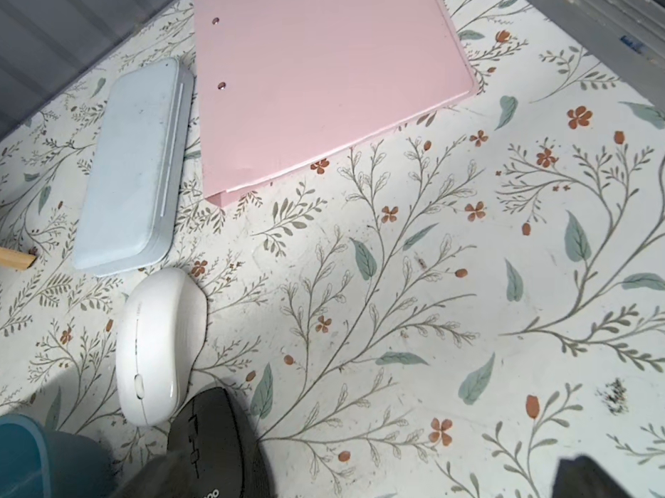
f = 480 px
1. In the real world, how wide is the white mouse, in centimeters? Number only.
6.0
2. Can you tell how far the white mouse is from the camera, in centimeters? Number only.
35.1
